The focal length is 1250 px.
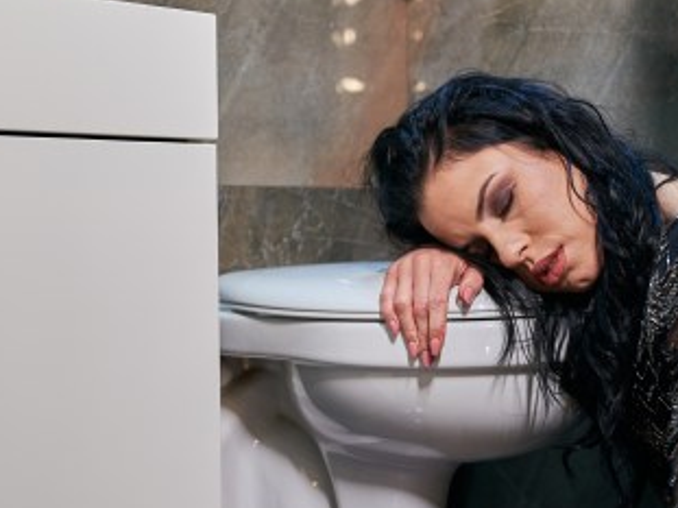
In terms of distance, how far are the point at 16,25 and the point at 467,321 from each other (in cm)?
50

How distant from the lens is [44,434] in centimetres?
105

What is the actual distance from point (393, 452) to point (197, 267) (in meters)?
0.33

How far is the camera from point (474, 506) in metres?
2.00

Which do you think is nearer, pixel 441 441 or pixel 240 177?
pixel 441 441

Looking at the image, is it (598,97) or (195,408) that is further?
(598,97)

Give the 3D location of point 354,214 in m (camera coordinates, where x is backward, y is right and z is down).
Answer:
(-2.03, 0.02, -0.06)

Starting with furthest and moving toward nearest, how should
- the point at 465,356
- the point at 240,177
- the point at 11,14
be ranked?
the point at 240,177 > the point at 465,356 > the point at 11,14

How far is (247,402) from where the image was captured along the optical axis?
1.55 m

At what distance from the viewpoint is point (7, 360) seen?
1024 mm

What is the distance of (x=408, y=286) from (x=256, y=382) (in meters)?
0.39

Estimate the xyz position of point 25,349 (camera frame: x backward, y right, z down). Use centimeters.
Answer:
(-104, -26, 8)

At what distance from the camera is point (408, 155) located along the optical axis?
48.7 inches

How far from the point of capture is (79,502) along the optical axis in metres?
1.07

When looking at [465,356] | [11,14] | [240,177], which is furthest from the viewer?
[240,177]

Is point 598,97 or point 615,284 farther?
point 598,97

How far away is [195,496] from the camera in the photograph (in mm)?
1164

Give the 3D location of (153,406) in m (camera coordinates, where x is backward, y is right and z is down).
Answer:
(-1.13, -0.17, 0.14)

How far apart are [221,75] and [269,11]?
0.48 ft

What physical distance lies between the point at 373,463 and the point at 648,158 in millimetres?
447

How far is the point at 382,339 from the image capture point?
1.22 metres

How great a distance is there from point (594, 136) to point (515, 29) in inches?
31.9

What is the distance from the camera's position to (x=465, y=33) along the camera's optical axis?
205cm
